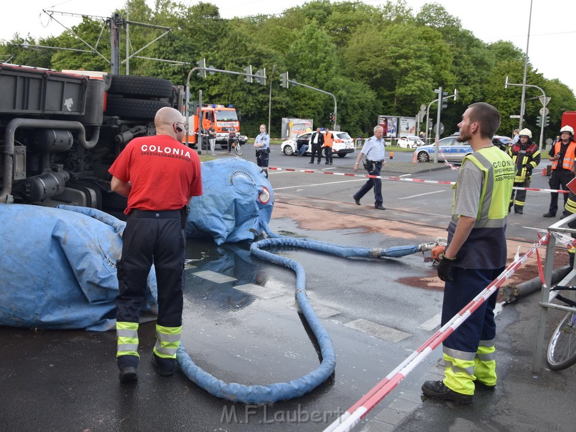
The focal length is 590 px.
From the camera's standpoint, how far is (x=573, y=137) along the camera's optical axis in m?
13.0

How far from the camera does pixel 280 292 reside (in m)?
6.38

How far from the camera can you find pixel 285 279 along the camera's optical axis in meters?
6.95

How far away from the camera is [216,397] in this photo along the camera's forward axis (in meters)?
3.86

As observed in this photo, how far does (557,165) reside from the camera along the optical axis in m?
12.8

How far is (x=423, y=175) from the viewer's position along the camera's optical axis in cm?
2586

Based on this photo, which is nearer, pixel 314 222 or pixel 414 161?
pixel 314 222

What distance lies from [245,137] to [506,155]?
43.3 m

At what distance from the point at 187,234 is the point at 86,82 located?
256cm

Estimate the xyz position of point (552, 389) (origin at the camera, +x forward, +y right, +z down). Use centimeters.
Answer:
(417, 186, 122)

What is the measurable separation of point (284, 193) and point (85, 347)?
11.9 metres

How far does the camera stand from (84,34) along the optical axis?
226 ft

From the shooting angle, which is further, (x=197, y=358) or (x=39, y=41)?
(x=39, y=41)

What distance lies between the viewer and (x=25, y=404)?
364 centimetres

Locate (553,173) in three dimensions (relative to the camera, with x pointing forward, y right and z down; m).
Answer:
(12.96, 5.82, -0.93)

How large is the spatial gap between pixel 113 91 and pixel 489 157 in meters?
6.39

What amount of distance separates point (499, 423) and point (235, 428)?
1635mm

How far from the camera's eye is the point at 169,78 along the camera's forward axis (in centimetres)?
5794

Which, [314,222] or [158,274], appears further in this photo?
[314,222]

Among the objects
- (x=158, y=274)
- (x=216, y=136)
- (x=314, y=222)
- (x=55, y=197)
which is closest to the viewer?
(x=158, y=274)

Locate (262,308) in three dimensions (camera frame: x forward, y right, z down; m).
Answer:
(5.80, -0.25, 0.91)

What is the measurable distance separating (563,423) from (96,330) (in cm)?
354

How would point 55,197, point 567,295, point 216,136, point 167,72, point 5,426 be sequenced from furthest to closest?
point 167,72
point 216,136
point 55,197
point 567,295
point 5,426
